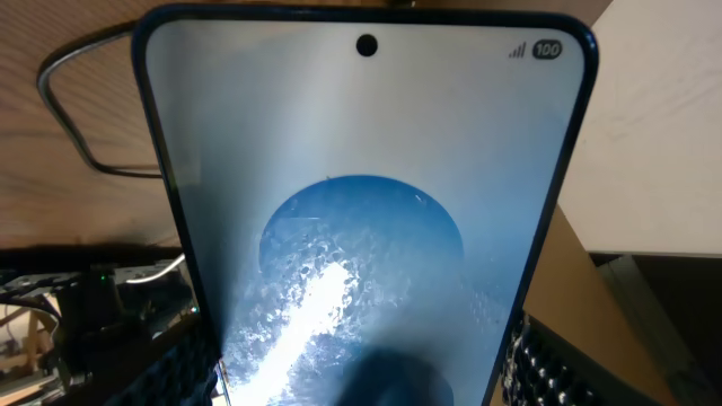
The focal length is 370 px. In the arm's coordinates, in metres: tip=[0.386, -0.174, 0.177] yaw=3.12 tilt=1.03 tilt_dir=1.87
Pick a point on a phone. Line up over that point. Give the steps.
Phone: at (364, 130)
Spot straight below the gripper: (360, 333)
Offset right in the image ≈ 0.019 m
Offset up in the image ≈ 0.037 m
Image right, in the arm's axes = (cos(yaw), sin(yaw)) = (cos(3.12), sin(3.12)) = (-1.000, 0.022)
Image up, in the arm's axes = (-sin(yaw), cos(yaw)) = (-0.022, -1.000)
Move = offset right × image right + offset up × image up = 0.019 × (-1.000, 0.022) + 0.037 × (-0.022, -1.000) = (-0.020, -0.037) m
Target = tip + move = (0.386, -0.174) + (-0.020, -0.037) = (0.366, -0.211) m
Distance to move = √((-0.020)² + (-0.037)²) = 0.042 m
Lined up already (within 0.02 m)? 0.042 ≥ 0.02, so no
